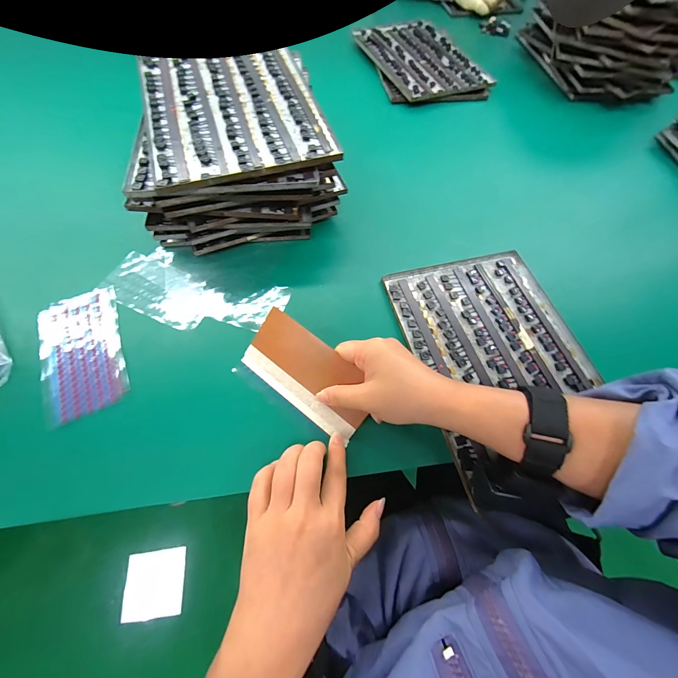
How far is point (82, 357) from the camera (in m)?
0.292
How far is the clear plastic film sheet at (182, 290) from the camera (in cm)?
33.3
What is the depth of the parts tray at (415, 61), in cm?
55.8
